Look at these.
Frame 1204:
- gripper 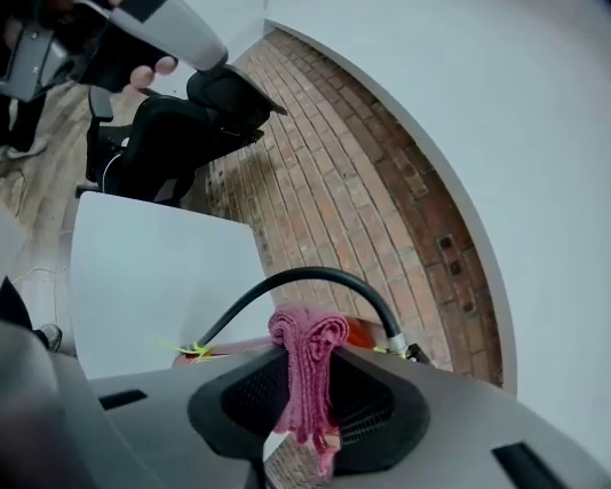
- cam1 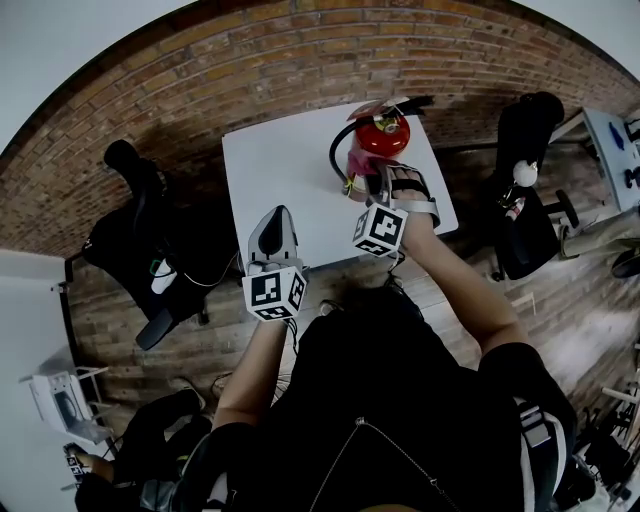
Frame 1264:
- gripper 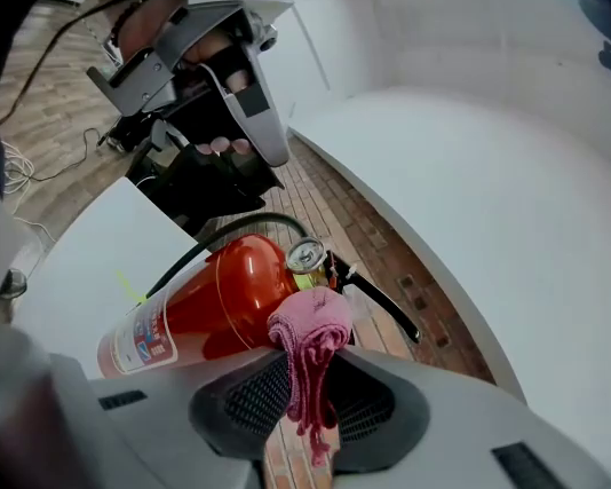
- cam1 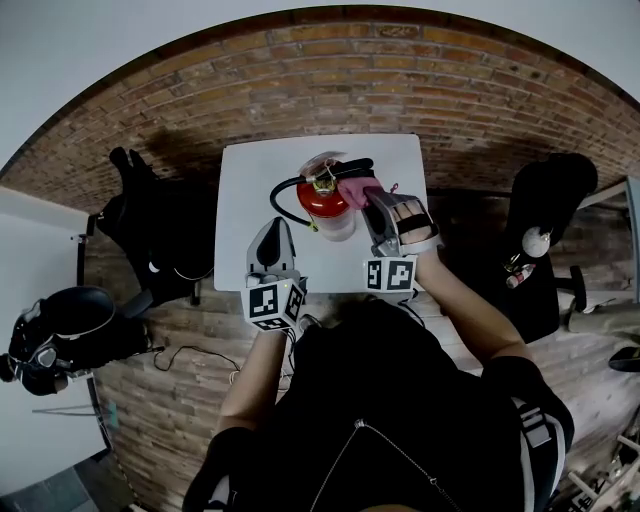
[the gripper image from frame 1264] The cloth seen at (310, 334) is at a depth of 9 centimeters.
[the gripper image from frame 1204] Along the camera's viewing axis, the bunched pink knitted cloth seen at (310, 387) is 8 centimeters out.
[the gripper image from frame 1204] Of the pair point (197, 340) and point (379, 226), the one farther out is point (379, 226).
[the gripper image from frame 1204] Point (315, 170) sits 64 centimeters from the camera.
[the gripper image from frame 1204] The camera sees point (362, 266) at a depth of 52 centimeters.
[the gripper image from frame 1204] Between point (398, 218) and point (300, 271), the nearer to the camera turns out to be point (300, 271).
